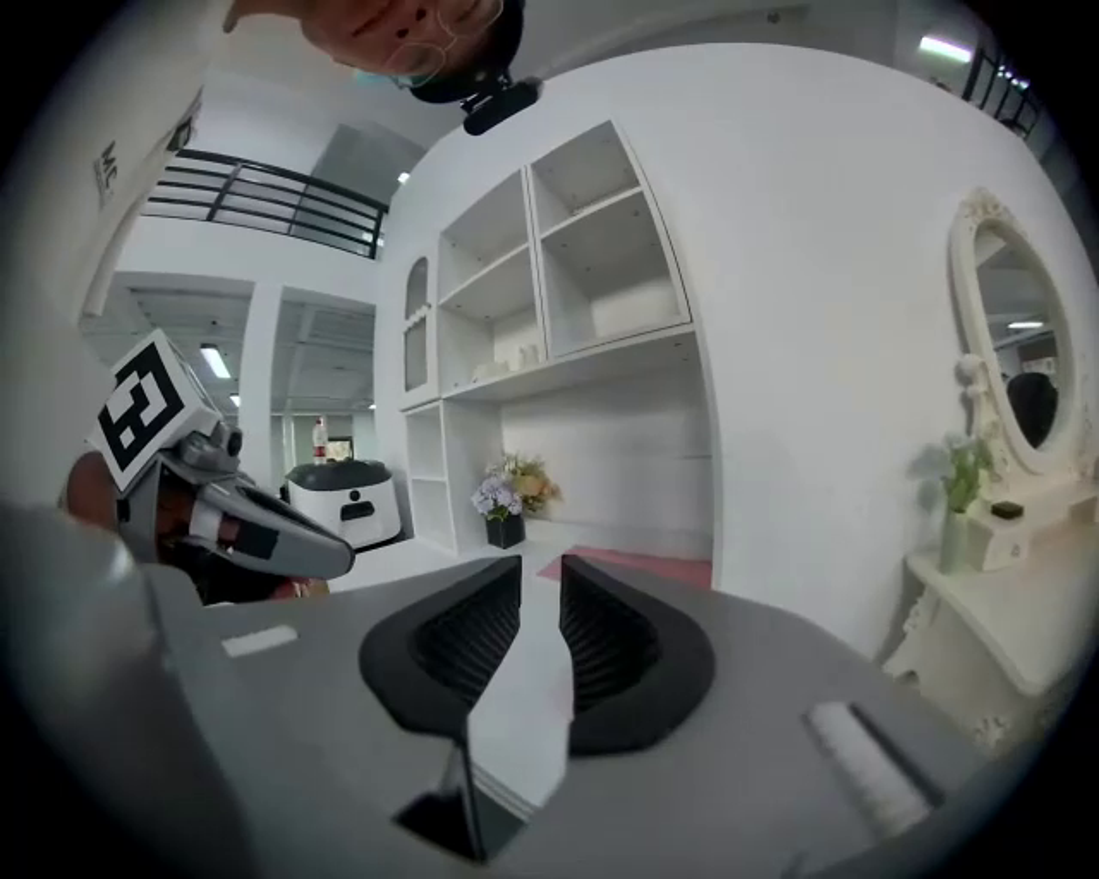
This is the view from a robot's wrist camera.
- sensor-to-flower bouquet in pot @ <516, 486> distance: 29 inches.
